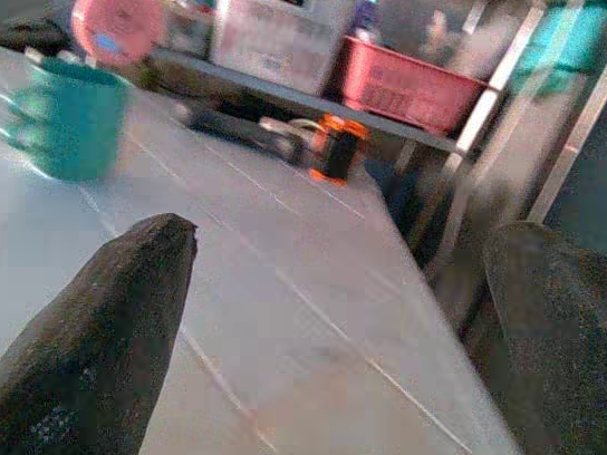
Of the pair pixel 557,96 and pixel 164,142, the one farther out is pixel 557,96.
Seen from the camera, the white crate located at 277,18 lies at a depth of 79.8cm.
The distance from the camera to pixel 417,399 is 29.4cm.
